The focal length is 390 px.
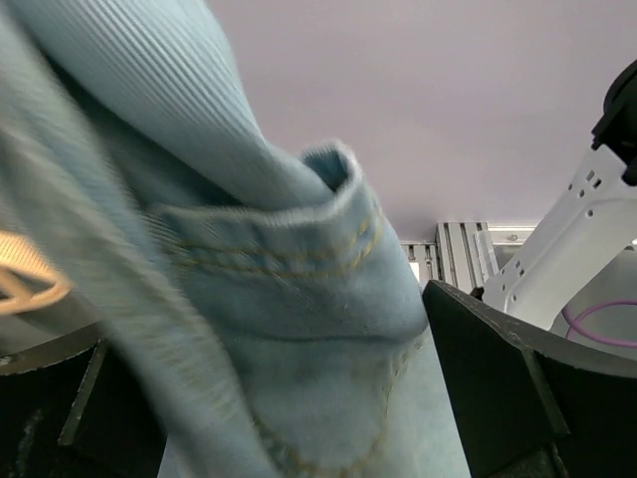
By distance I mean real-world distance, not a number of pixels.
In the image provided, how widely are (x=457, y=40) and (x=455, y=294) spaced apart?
0.496 metres

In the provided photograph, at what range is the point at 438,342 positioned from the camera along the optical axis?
0.459 feet

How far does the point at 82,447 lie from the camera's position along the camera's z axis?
7.5cm

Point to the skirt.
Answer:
(299, 299)

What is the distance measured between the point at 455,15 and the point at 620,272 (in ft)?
1.501

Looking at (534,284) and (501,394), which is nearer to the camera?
(501,394)

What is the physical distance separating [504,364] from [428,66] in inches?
21.09

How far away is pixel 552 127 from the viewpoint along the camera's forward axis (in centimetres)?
58.0

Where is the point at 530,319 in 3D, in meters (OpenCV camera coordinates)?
(0.210, 0.076, 0.384)

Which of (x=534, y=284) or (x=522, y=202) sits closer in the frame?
(x=534, y=284)

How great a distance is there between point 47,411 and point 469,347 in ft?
0.331

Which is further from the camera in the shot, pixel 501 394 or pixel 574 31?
pixel 574 31

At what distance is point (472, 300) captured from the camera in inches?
4.77

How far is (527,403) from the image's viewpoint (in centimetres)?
8.1

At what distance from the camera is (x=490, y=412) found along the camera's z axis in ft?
0.322

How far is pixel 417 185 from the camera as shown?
683 mm

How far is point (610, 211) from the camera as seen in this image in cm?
28.8

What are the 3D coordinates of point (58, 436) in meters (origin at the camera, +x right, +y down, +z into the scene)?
(-0.047, 0.035, 0.069)
